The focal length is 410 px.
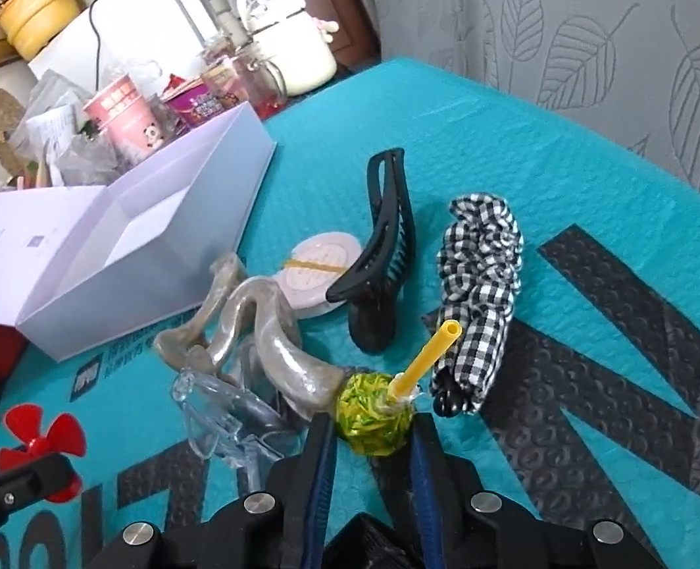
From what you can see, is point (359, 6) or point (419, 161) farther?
point (359, 6)

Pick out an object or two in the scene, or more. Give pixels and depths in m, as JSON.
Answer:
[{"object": "yellow-green ball", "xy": [372, 411], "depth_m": 0.109}, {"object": "checked scrunchie", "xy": [477, 276], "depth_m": 0.148}]

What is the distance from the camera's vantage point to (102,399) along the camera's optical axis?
238mm

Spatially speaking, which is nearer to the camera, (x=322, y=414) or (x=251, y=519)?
(x=251, y=519)

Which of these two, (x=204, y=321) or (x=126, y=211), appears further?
(x=126, y=211)

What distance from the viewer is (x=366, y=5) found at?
312.9 cm

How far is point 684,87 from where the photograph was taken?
0.692 feet

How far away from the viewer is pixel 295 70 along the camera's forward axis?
51.5cm

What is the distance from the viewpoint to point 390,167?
0.203 meters

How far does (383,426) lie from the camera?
10.8cm

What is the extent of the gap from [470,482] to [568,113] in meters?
0.389

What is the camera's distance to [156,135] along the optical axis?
54.2cm

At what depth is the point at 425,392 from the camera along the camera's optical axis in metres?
0.145

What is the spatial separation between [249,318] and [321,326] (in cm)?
3.9

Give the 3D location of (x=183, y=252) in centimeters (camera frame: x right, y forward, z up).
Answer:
(-10.0, 22.9, 2.0)

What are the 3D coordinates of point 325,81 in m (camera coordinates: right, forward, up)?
(-0.038, 0.549, 0.301)

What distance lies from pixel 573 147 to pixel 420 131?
0.400 ft

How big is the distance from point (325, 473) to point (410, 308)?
101 mm
